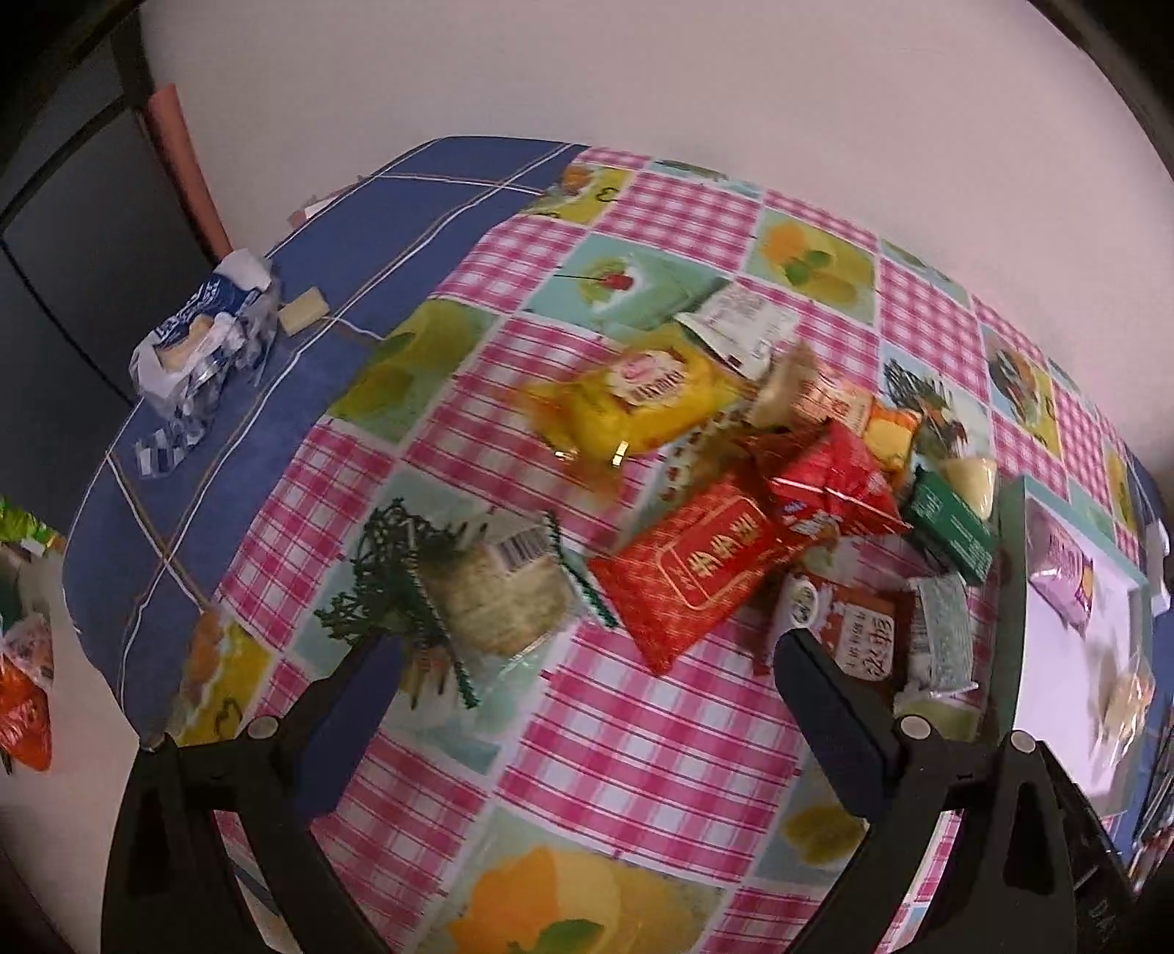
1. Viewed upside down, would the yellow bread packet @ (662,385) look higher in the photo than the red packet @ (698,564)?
No
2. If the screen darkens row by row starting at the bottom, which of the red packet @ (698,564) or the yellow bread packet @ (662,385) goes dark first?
The red packet
